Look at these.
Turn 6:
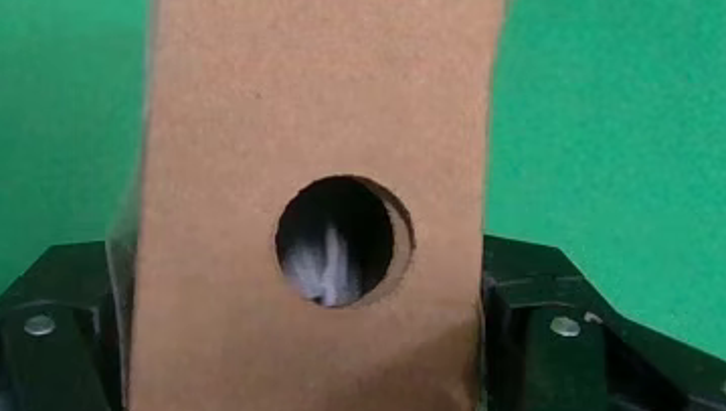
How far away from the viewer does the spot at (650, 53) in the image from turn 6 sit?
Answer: Roughly 39.7 cm
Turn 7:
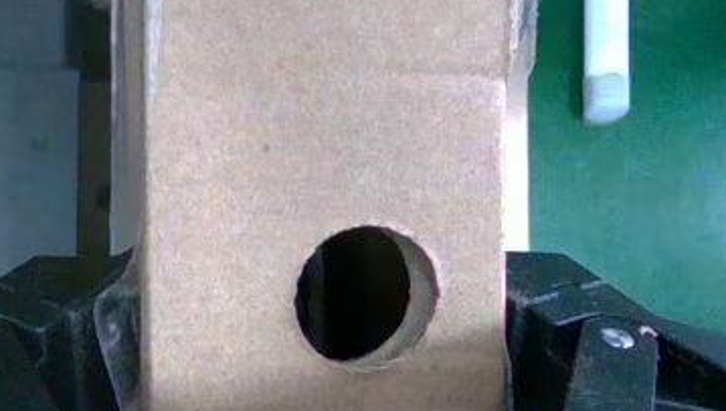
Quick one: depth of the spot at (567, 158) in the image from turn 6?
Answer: Roughly 39.3 cm
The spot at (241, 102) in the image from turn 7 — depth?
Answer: Roughly 11.5 cm
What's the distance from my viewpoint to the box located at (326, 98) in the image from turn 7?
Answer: Roughly 11.8 cm
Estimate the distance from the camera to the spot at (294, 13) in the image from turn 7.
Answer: Roughly 11.6 cm
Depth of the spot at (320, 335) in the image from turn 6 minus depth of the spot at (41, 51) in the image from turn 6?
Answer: Roughly -24.7 cm
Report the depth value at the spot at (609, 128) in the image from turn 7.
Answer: Roughly 128.0 cm
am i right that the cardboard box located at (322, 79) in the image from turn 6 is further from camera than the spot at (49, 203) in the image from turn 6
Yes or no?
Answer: No
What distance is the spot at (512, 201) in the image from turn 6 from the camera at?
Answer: Roughly 39.1 cm
